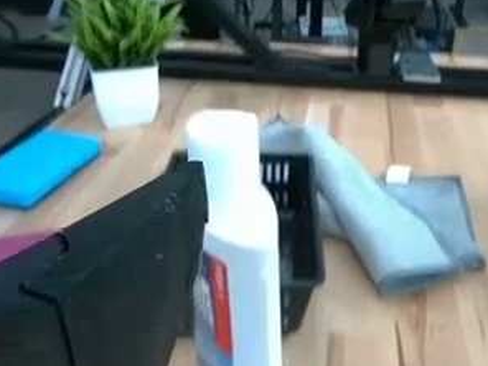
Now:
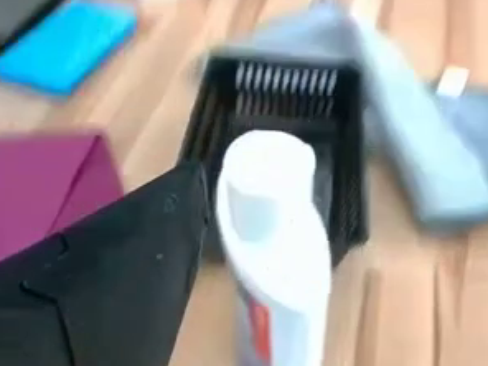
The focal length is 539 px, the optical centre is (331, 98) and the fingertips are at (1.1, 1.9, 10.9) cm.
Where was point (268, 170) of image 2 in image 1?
[226, 135]
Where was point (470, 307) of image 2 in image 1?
[434, 355]
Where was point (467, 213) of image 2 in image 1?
[423, 269]
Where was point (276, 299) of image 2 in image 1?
[233, 243]
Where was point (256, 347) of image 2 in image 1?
[217, 333]
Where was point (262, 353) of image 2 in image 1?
[223, 337]
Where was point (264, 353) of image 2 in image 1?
[225, 335]
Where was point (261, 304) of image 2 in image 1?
[218, 259]
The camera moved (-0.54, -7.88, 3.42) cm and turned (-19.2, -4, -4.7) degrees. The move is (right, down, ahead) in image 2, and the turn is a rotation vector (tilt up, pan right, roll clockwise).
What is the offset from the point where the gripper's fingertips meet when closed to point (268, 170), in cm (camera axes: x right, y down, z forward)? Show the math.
In image 1: (226, 135)
Lens distortion: small
With the camera's turn undone = (226, 135) rotated by (19.2, 4, 4.7) degrees = (267, -56)
Disparity in y = -56 - 170 = -226 px
Pixels from centre = -56 - 98 = -154 px
Depth = (focal length · move down - pixels from centre · move ahead) / disparity = (539 · (-7.88) - (-154) · 3.42) / (-226) = (-4247.32 - (-526.68)) / (-226) = -3720.64 / (-226) = 16.5 cm
Right of the camera = (x - centre x) · depth / focal length = (268 - 331) · 16.5 / 539 = -1.9 cm
Down from the camera = (y - centre y) · depth / focal length = (170 - 98) · 16.5 / 539 = 2.2 cm
Offset = (right, down, depth) - fingertips = (-1.9, 2.2, 16.5) - (1.1, 1.9, 10.9) = (-3.0, 0.3, 5.6) cm
Between the fingers? no
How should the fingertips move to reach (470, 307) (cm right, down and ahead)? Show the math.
In image 1: (434, 355)
Lens distortion: small
With the camera's turn undone = (434, 355) rotated by (19.2, 4, 4.7) degrees = (449, 168)
Disparity in y = 168 - 307 = -139 px
Pixels from centre = 168 - 98 = 70 px
Depth = (focal length · move down - pixels from centre · move ahead) / disparity = (539 · (-7.88) - 70 · 3.42) / (-139) = (-4247.32 - 239.4) / (-139) = -4486.72 / (-139) = 32.3 cm
Right of the camera = (x - centre x) · depth / focal length = (470 - 331) · 32.3 / 539 = 8.3 cm
Down from the camera = (y - centre y) · depth / focal length = (307 - 98) · 32.3 / 539 = 12.5 cm
Offset = (right, down, depth) - fingertips = (8.3, 12.5, 32.3) - (1.1, 1.9, 10.9) = (7.2, 10.6, 21.4) cm
Between the fingers? no
